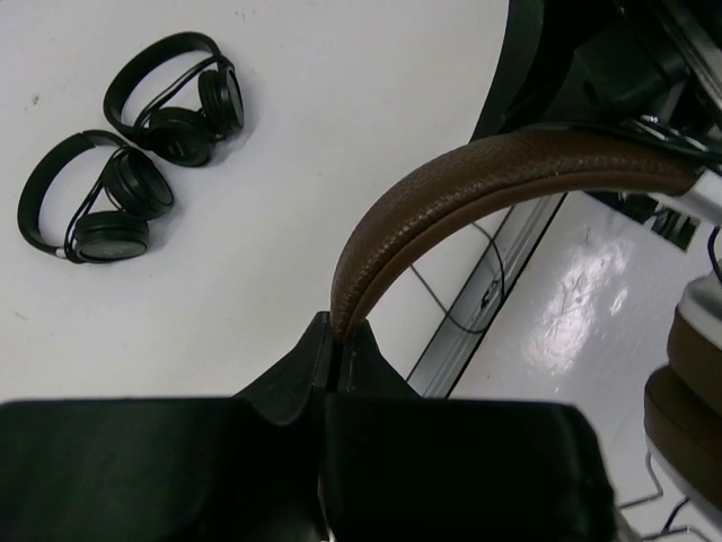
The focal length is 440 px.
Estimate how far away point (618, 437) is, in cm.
40.9
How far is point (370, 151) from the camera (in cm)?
49.5
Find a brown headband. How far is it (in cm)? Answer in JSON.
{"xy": [496, 181], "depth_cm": 10.2}
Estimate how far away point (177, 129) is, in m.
0.44
